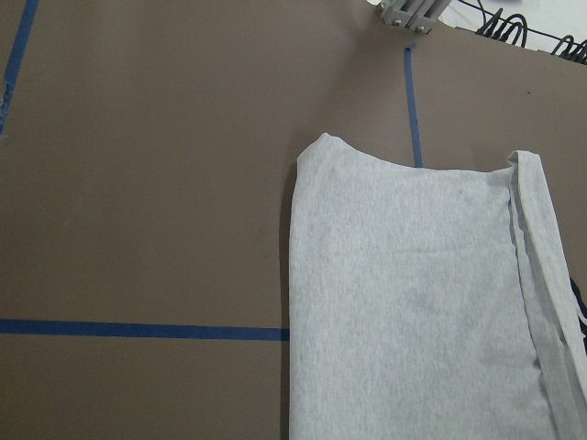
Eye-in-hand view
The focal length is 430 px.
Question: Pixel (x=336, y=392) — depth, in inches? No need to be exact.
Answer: 14 inches.

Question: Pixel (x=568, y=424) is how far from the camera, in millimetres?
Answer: 404 millimetres.

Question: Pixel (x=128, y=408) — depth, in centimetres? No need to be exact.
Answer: 31 centimetres.

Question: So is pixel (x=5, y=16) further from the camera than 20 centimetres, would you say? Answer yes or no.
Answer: Yes.

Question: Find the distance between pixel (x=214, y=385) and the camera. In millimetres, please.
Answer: 329 millimetres.

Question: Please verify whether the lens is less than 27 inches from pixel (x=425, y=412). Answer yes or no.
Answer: Yes.

